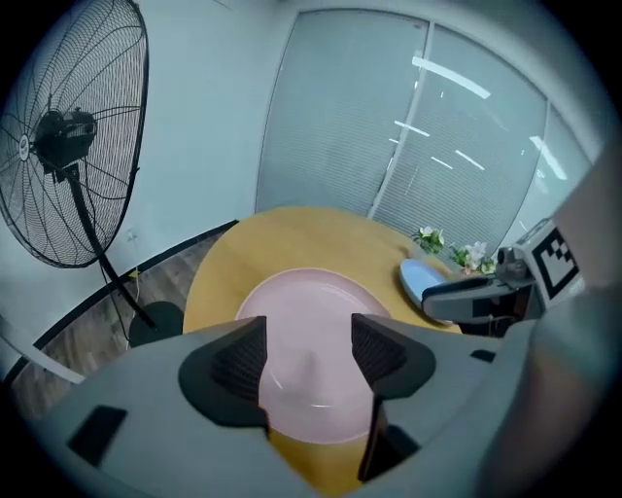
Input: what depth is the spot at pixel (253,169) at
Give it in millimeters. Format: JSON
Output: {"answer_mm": 1222}
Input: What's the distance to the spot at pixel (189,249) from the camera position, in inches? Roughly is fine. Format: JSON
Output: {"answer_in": 45}
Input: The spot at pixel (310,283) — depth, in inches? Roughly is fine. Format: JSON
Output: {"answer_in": 10}
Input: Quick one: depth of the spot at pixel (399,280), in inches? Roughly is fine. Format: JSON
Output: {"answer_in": 15}
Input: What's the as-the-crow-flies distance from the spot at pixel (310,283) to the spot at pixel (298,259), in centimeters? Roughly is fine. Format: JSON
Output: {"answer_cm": 10}
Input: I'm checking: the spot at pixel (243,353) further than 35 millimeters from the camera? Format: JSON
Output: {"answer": true}
